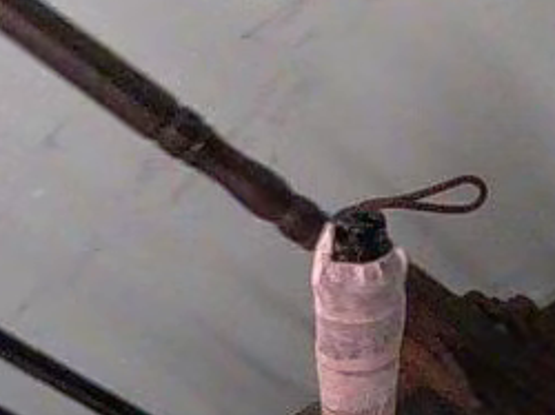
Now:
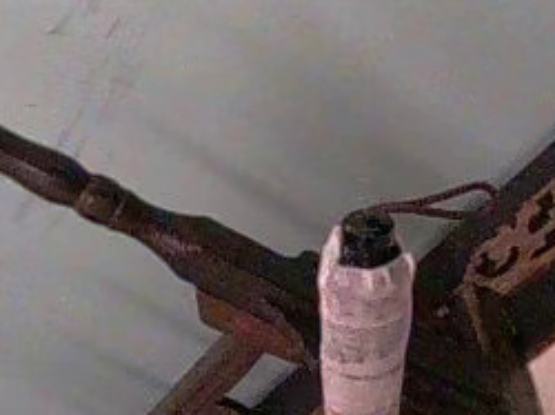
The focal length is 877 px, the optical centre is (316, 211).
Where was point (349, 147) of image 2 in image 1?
[508, 184]
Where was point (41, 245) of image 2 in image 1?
[190, 229]
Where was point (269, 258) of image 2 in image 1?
[445, 297]
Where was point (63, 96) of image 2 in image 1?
[243, 96]
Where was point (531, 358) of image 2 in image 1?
out of view
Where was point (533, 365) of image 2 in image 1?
out of view
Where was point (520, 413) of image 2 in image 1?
out of view
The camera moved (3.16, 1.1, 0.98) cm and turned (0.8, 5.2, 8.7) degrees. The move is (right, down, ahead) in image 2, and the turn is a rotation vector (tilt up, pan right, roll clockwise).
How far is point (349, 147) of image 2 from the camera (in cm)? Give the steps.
Same point in image 1: (508, 184)
Lens distortion: small
Without the rotation = (508, 184) rotated by (-0.8, -5.2, -8.7) degrees = (421, 174)
Shift in x = 421 - 349 = 72 px
Pixels from centre = 421 - 316 = 105 px
Depth = (focal length · move right - pixels from centre · move ahead) / shift = (877 · 3.16 - 105 · 0.98) / 72 = (2771.32 - 102.9) / 72 = 2668.42 / 72 = 37.1 cm
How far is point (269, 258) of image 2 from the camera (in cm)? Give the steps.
Same point in image 1: (445, 297)
Lens distortion: small
Without the rotation = (445, 297) rotated by (-0.8, -5.2, -8.7) degrees = (377, 294)
Shift in x = 377 - 269 = 108 px
Pixels from centre = 377 - 316 = 61 px
Depth = (focal length · move right - pixels from centre · move ahead) / shift = (877 · 3.16 - 61 · 0.98) / 108 = (2771.32 - 59.78) / 108 = 2711.54 / 108 = 25.1 cm
